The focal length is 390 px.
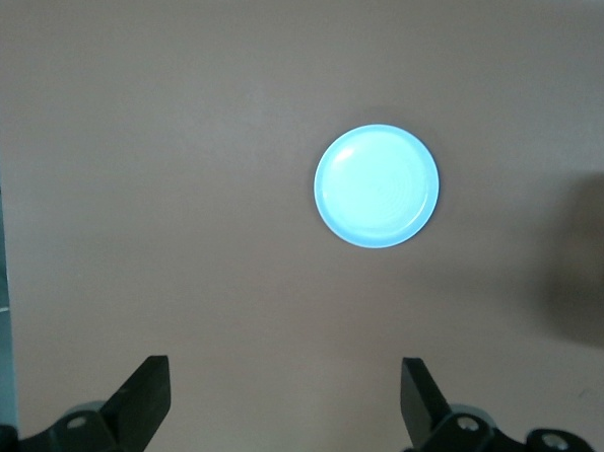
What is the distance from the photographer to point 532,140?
556mm

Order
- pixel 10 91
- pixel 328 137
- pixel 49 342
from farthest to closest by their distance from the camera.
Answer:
pixel 49 342 > pixel 10 91 > pixel 328 137

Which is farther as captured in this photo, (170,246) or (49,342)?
(49,342)

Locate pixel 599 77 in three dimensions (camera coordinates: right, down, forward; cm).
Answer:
(40.7, -20.4, 52.9)

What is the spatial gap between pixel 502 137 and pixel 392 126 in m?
0.159

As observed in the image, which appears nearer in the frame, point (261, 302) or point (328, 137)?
point (328, 137)

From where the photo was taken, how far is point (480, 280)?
23.51 inches

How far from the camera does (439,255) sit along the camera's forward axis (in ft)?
1.984

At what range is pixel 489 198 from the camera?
57.9 cm

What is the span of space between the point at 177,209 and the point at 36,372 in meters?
0.470

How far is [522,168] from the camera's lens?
564mm

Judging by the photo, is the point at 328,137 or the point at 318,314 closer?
the point at 328,137

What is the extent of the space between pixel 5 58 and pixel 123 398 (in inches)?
32.66

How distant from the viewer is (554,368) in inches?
23.34

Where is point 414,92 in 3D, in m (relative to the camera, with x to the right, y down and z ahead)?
(0.167, -0.197, 0.579)

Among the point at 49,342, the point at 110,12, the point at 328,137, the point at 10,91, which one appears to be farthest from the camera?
the point at 49,342

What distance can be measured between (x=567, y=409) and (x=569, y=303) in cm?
17.4

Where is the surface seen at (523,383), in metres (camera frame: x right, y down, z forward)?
(0.349, 0.249, 0.605)

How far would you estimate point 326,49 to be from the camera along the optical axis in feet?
1.955

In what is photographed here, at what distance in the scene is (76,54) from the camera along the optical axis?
678 millimetres

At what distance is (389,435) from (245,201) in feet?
1.537

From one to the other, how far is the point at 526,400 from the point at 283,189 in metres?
0.513

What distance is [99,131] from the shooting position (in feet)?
2.262
